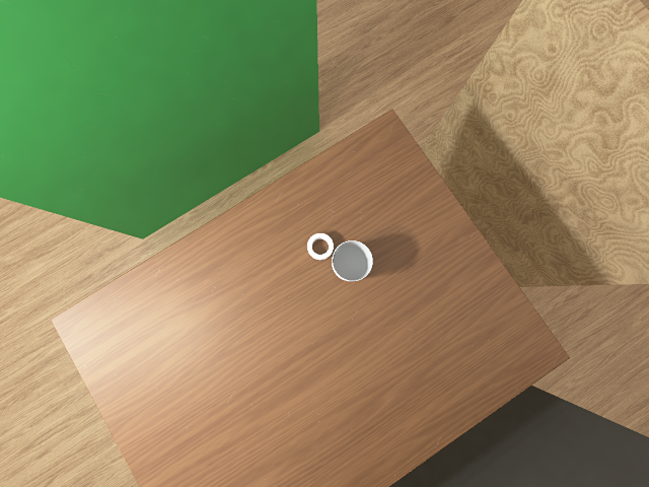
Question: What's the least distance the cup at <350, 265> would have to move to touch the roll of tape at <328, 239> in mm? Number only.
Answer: 6

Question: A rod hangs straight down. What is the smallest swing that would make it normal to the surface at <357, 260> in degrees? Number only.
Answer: 0

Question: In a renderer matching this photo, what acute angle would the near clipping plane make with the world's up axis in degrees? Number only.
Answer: 82

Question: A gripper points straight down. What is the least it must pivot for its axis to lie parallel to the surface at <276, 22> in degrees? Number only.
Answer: 0

